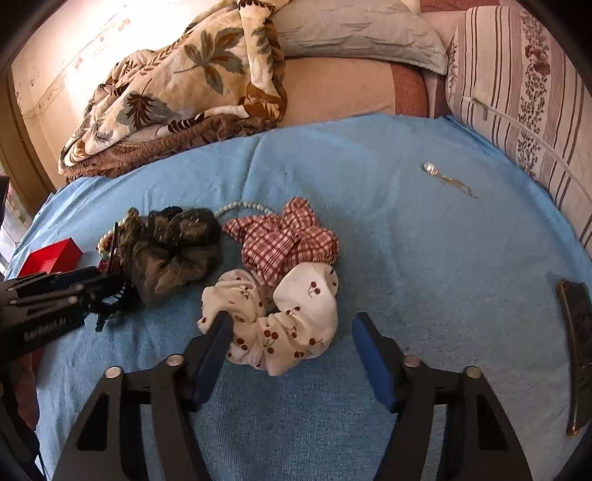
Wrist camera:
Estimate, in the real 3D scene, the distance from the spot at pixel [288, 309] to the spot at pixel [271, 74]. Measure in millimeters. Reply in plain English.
Estimated: 409 millimetres.
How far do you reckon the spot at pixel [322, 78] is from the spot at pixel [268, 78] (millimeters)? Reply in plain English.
Straight line: 121 millimetres.
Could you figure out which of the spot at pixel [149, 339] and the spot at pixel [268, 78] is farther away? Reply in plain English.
The farther one is the spot at pixel [268, 78].
